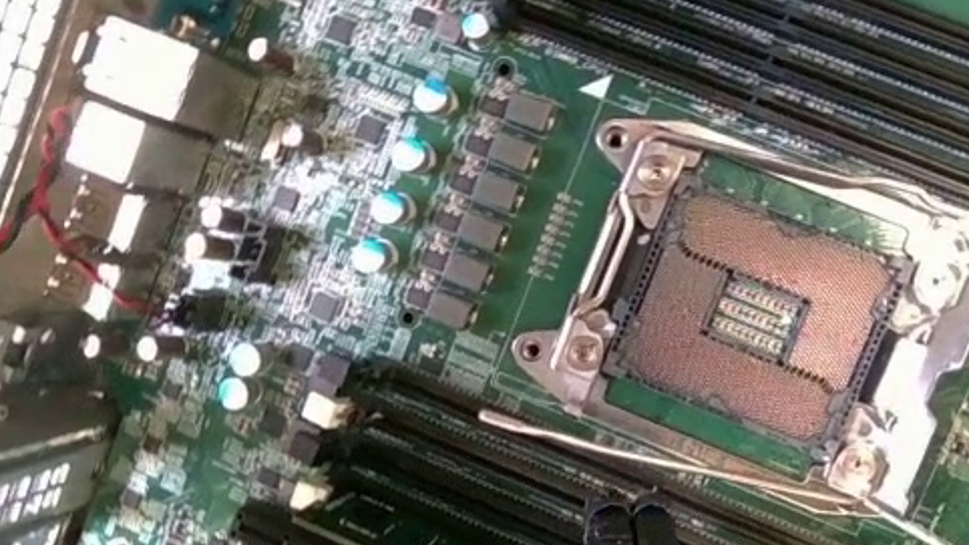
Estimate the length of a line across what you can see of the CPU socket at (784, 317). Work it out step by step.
True size ≈ 8.4 cm
Edge pixels: (596, 247), (939, 376)
Size in the image = √((939 - 596)² + (376 - 247)²) = 366 px
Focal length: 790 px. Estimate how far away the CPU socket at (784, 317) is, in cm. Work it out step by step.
Distance from the camera = focal length · true size / size in the image = 790 · 8.4 / 366 = 18.1 cm
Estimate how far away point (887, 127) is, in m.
0.187
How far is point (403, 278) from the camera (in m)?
0.200
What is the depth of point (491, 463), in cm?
19.5
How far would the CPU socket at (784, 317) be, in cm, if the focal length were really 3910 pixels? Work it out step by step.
Distance from the camera = focal length · true size / size in the image = 3910 · 8.4 / 366 = 89.7 cm
